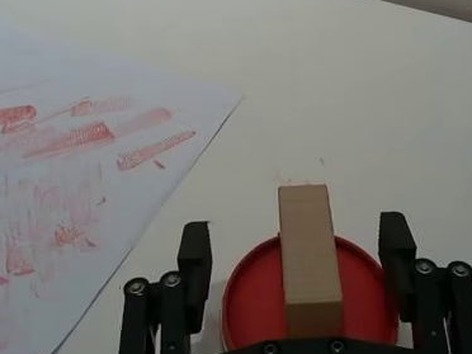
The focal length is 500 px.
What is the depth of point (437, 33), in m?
0.327
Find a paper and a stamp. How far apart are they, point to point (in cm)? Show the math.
Paper: at (5, 197), depth ~ 22.4 cm
Stamp: at (307, 278), depth ~ 14.4 cm
Offset in the image plane ~ 13.3 cm
Depth offset = 22.4 - 14.4 = 8.0 cm
Distance = sqrt(offset in the image plane**2 + depth offset**2) = sqrt(13.3**2 + 8.0**2) = 15.5 cm
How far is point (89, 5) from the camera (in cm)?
34.5
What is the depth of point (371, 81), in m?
0.291
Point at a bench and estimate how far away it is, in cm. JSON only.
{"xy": [461, 121], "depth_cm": 27.1}
